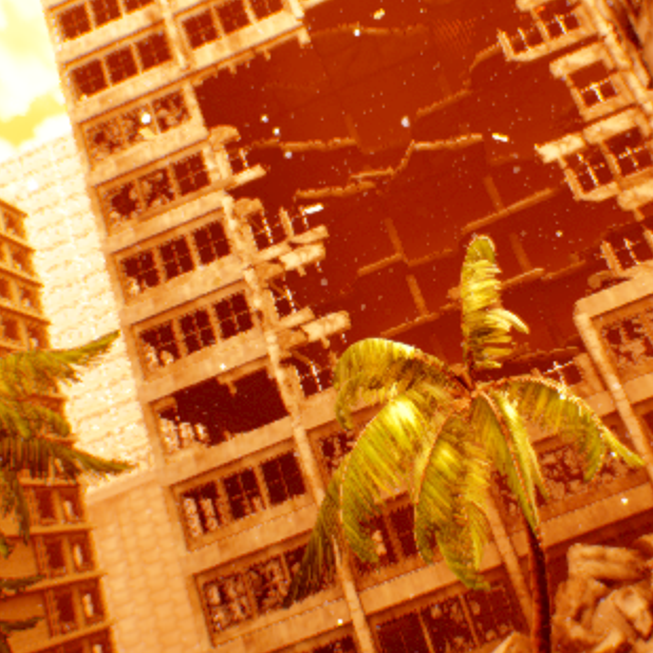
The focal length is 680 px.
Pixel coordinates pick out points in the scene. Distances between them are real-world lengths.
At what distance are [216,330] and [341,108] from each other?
14172 mm

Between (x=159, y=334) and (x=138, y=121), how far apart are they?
29.3ft

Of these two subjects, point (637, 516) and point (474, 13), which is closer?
point (637, 516)

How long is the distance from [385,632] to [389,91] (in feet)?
88.5

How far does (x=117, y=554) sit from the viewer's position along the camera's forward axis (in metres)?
72.3

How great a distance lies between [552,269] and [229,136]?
64.1 ft

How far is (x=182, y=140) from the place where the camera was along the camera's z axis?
26834 millimetres

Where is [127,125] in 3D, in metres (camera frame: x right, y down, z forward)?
(-8.22, -8.55, 29.72)

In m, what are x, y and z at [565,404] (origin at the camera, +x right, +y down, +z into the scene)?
(3.57, 1.15, 9.69)

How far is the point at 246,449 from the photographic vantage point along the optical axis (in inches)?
917

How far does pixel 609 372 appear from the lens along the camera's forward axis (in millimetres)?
20390

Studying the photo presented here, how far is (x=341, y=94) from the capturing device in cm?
3172

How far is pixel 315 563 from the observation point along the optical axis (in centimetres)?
1098

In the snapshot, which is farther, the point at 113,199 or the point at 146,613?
the point at 146,613

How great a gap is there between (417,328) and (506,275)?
9.53 metres

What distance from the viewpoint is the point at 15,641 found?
37.5 m

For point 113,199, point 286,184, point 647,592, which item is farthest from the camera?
point 286,184

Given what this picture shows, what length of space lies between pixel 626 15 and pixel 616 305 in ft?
41.4

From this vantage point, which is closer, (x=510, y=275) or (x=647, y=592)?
(x=647, y=592)

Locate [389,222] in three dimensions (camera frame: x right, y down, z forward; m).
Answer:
(3.10, -4.88, 31.43)

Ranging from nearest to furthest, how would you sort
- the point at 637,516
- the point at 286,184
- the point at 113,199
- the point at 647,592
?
the point at 647,592, the point at 637,516, the point at 113,199, the point at 286,184

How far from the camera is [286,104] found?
103 feet

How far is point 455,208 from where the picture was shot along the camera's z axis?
32.7m
